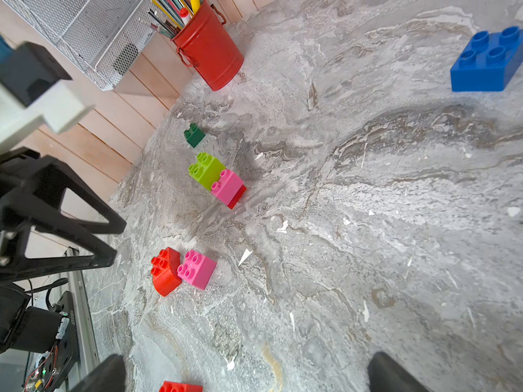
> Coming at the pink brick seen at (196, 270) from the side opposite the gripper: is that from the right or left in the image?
left
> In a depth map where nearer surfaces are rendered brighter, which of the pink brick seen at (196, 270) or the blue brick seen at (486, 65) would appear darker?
the pink brick
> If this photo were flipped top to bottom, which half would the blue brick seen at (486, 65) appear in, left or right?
right
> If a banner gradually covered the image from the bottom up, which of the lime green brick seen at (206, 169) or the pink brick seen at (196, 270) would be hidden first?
the pink brick
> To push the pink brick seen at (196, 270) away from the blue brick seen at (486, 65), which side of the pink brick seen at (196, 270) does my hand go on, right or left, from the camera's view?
right
